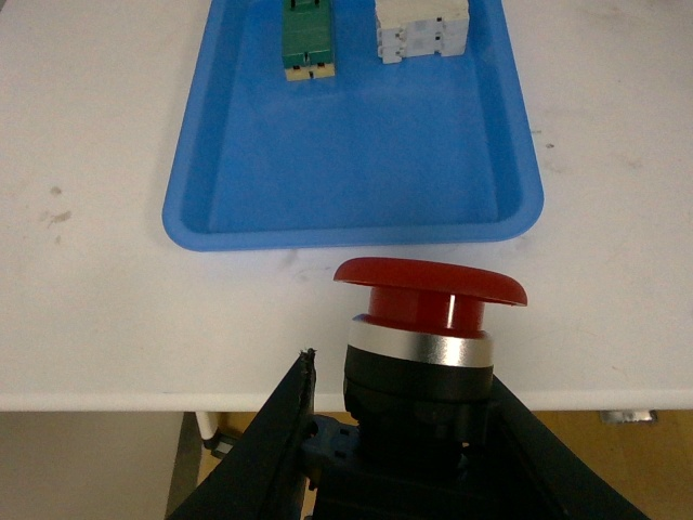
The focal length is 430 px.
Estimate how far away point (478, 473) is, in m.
0.082
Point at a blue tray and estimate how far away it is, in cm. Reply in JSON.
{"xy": [348, 228], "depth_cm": 29.4}
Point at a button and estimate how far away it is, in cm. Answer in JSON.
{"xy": [428, 320], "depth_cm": 8.0}
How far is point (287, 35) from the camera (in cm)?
37.2
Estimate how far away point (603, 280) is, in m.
0.286
